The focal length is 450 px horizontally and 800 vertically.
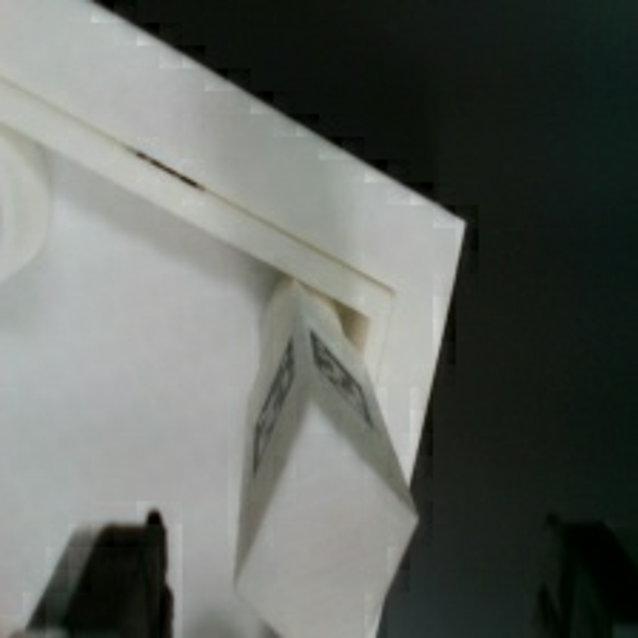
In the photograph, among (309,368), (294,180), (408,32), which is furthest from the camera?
(408,32)

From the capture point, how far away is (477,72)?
0.593 ft

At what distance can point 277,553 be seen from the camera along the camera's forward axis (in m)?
0.097

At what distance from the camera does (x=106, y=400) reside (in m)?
0.182

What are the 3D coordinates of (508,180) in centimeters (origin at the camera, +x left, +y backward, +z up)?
(-7.7, -18.9, 3.1)

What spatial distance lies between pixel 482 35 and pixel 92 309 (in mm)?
165

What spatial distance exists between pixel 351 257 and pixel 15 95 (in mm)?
111

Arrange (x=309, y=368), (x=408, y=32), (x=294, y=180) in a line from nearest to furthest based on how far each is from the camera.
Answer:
1. (x=309, y=368)
2. (x=294, y=180)
3. (x=408, y=32)

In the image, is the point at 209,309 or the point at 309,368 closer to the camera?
the point at 309,368

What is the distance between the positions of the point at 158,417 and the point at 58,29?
0.288 ft

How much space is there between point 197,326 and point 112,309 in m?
0.032

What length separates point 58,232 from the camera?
0.556 feet

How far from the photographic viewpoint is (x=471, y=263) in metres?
0.192

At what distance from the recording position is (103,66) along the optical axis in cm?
14.0

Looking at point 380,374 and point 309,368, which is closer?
point 309,368

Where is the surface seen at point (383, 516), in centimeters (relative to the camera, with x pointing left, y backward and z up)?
(-1.3, -9.9, -2.5)

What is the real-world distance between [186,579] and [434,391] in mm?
118

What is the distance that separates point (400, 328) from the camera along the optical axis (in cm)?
16.4

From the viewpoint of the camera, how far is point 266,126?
0.149m

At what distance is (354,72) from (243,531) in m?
0.112

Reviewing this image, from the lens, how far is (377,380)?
0.165 m

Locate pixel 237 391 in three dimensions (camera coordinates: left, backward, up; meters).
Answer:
(0.036, -0.187, -0.018)
